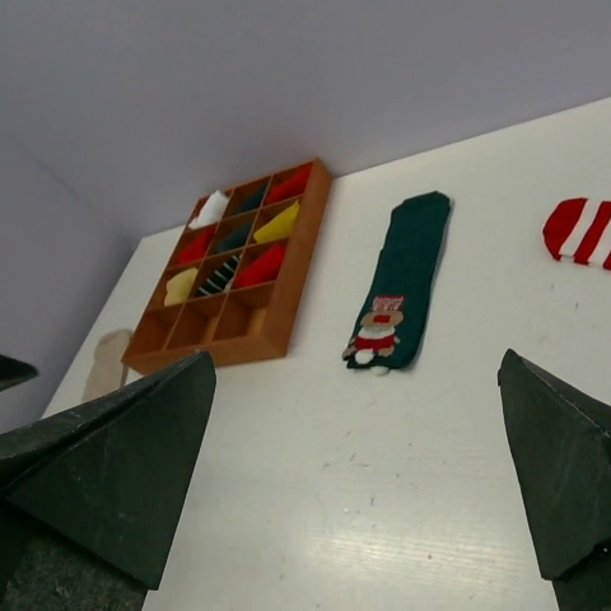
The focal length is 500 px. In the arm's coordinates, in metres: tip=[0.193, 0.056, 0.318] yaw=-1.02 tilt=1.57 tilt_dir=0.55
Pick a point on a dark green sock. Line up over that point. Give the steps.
Dark green sock: at (390, 327)
Where the gripper would land: (566, 572)
Gap right in the image: about -0.133 m
Gap up in the image: about 0.259 m
Image right, in the arm's axes = (cos(yaw), sin(yaw)) = (cos(-1.02), sin(-1.02)) = (0.523, -0.852)
Image up, in the arm's axes = (-sin(yaw), cos(yaw)) = (0.852, 0.523)
Move = gap right * image right + gap up * image up = -0.133 * (0.523, -0.852) + 0.259 * (0.852, 0.523) = (0.151, 0.249) m
Goal = tip + move = (0.193, 0.056) + (0.151, 0.249) = (0.344, 0.305) m
Distance to move = sqrt(0.151^2 + 0.249^2) = 0.291 m
Lined up before the move (within 0.02 m)? 0.291 >= 0.02, so no
